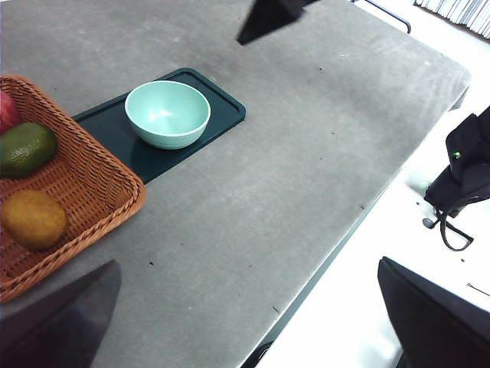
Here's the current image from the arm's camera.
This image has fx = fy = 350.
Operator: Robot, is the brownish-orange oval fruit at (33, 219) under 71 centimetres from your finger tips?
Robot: yes
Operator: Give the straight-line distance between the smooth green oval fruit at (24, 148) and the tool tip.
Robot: approx. 40.6 centimetres
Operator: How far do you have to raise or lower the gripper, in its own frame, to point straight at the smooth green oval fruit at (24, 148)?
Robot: 3.5 centimetres down
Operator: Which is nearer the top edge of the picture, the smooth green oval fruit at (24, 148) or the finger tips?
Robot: the smooth green oval fruit at (24, 148)
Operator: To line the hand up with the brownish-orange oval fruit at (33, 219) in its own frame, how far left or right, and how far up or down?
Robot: 23.0 centimetres left, then 9.3 centimetres down
